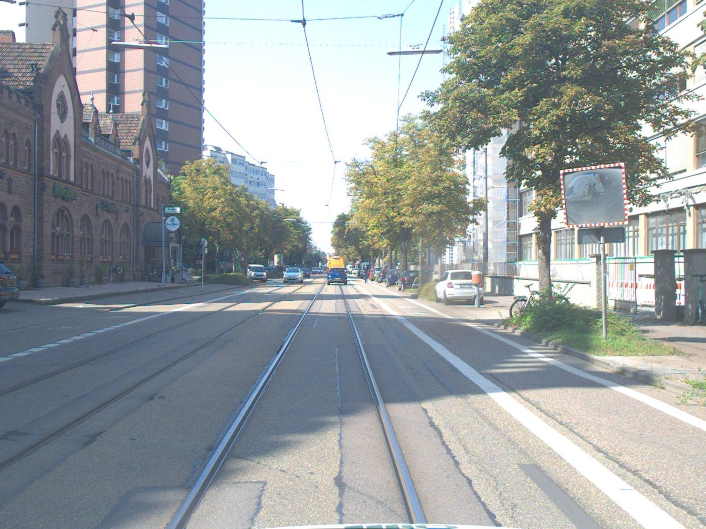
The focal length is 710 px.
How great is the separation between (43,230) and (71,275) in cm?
325

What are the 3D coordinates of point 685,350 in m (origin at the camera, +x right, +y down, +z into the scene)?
(6.11, 1.50, 13.01)

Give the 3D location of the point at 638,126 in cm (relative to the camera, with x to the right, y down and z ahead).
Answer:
(700, -323, 1735)

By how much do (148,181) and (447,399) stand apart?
49.7 m

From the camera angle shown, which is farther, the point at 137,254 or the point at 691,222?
the point at 137,254

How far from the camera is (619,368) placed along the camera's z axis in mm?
11211

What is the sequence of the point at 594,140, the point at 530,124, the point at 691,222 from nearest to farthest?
1. the point at 594,140
2. the point at 530,124
3. the point at 691,222

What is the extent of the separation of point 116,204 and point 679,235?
3470cm

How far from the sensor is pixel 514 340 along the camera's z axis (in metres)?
15.4

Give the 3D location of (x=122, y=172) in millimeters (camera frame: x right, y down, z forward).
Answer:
(-15681, -5966, 48607)

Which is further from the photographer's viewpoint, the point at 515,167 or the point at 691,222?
the point at 691,222

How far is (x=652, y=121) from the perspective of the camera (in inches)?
660

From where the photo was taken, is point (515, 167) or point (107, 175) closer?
point (515, 167)

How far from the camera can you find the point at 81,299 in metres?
29.6

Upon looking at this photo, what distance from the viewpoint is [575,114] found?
17111 millimetres

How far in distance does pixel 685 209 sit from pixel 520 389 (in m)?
32.0

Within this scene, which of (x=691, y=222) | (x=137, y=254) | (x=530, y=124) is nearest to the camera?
(x=530, y=124)

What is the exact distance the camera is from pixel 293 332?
16593 mm

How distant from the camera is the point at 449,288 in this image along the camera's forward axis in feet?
101

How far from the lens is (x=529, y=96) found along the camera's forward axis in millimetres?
18556

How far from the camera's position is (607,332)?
50.5ft

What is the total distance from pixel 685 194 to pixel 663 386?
3103cm

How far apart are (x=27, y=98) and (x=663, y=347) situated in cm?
3115
